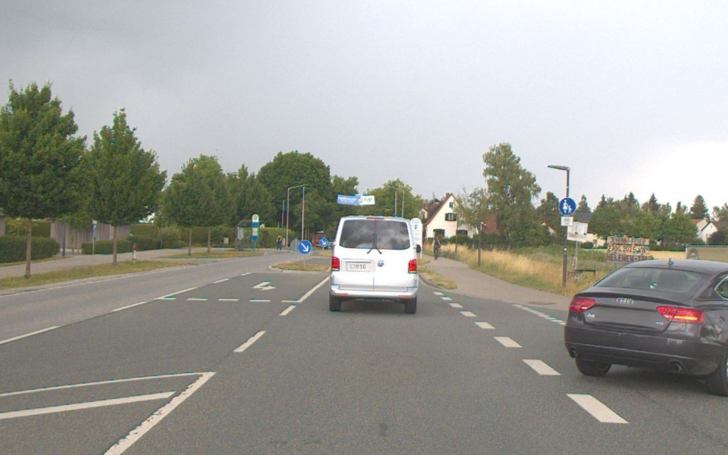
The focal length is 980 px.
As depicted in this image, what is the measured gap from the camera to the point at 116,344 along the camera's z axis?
13.7m

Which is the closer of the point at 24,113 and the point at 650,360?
the point at 650,360

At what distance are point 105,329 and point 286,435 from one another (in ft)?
29.9

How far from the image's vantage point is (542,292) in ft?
105

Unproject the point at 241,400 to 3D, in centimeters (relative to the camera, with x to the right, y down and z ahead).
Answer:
(-115, 155, 921)

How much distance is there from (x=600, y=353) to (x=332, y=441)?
4012 millimetres

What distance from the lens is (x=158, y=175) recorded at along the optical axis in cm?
4962

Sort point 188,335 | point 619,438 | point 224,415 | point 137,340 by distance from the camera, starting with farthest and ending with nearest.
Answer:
point 188,335 → point 137,340 → point 224,415 → point 619,438

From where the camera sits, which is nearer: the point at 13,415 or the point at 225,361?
the point at 13,415

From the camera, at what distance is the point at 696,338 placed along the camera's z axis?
32.5 ft

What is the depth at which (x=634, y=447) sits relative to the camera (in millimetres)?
7351

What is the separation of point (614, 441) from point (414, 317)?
12.0 metres

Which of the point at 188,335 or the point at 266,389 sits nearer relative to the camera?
the point at 266,389

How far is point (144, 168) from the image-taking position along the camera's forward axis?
50.0m

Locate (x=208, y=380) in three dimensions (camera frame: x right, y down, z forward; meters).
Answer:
(-1.65, 1.54, 10.42)

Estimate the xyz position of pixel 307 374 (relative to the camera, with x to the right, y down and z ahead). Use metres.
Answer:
(-0.62, 1.57, 10.95)

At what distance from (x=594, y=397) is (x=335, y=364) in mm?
3443

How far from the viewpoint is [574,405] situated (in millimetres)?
9141

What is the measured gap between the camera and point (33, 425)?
793cm

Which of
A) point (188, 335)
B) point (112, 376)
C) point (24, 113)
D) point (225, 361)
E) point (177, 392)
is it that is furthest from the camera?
point (24, 113)

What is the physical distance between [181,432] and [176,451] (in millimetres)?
582

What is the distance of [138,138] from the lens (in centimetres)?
5035

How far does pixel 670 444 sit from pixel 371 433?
2.29 m
